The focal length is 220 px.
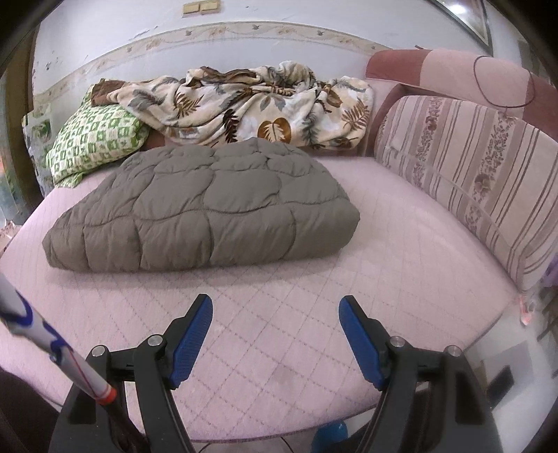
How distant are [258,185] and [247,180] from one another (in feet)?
0.063

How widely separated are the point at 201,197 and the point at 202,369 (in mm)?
203

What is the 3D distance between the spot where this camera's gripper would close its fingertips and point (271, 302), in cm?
13.0

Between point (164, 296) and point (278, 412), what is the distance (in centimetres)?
19.8

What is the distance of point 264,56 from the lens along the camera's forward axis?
694 mm

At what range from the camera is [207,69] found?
23.93 inches

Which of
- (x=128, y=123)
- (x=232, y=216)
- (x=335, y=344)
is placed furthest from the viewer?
(x=128, y=123)

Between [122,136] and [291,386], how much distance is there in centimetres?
75.8

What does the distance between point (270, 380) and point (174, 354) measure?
0.153 metres

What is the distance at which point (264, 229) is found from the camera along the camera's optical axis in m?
0.251

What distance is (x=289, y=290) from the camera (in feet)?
0.882

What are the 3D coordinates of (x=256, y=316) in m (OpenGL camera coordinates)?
(-0.022, -0.087, -0.237)

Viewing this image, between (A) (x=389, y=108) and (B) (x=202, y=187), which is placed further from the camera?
(A) (x=389, y=108)

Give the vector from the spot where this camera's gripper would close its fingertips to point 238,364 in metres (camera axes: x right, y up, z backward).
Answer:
(-0.039, -0.090, -0.062)

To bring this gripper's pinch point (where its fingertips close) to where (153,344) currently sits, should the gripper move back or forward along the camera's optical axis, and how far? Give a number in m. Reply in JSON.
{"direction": "back", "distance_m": 0.061}

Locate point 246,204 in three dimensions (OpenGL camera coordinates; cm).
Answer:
(-3.5, 4.4, -25.7)

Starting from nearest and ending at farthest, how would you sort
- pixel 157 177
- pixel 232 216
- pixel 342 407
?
pixel 342 407 < pixel 232 216 < pixel 157 177

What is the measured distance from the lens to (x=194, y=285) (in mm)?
267

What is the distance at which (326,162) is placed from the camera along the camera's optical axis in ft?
2.159

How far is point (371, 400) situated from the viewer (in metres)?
0.162

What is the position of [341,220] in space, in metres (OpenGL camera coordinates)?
(0.087, 0.027, -0.275)

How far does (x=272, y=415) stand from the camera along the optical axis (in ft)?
0.507

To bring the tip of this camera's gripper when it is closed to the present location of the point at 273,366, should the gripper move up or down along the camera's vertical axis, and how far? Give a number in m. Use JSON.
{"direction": "down", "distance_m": 0.092}

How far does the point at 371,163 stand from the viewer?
27.73 inches

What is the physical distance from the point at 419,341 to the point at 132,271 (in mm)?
415

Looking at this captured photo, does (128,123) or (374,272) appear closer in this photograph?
(374,272)

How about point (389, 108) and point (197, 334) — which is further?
point (389, 108)
